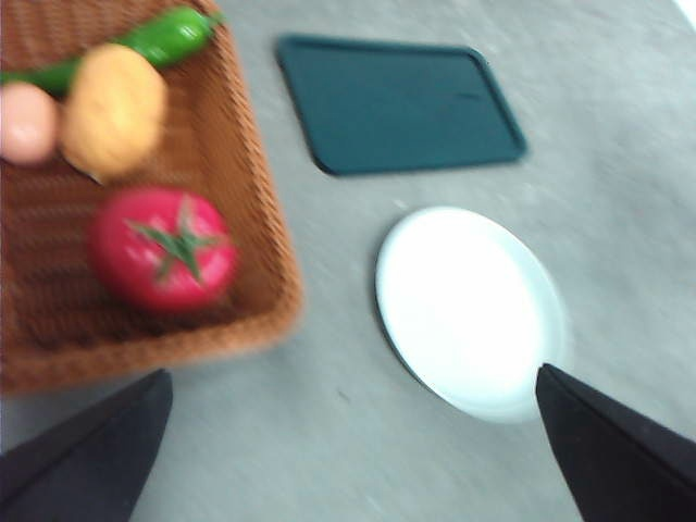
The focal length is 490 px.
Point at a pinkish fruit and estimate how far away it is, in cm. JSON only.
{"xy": [23, 121], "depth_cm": 31.5}
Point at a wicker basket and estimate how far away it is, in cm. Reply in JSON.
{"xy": [261, 207], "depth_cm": 33.9}
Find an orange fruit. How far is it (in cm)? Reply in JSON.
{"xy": [114, 110], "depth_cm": 31.6}
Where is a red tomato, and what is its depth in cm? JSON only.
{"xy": [164, 248], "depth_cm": 28.4}
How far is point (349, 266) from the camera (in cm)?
41.8
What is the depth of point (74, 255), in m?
0.33
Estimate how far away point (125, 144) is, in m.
0.32
